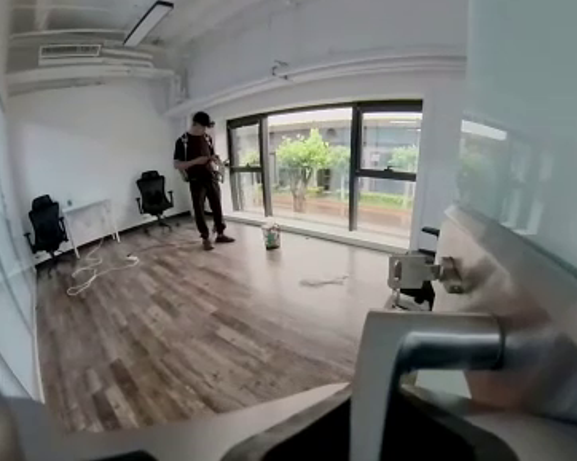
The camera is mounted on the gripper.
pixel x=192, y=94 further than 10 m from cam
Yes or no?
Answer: no
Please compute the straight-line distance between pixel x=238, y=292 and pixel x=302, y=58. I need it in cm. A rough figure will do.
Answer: 288
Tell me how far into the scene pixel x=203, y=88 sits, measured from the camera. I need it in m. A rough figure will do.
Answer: 4.37
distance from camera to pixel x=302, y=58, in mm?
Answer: 2873
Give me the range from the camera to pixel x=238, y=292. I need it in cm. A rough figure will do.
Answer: 224
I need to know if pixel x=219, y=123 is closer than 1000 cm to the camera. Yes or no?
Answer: yes
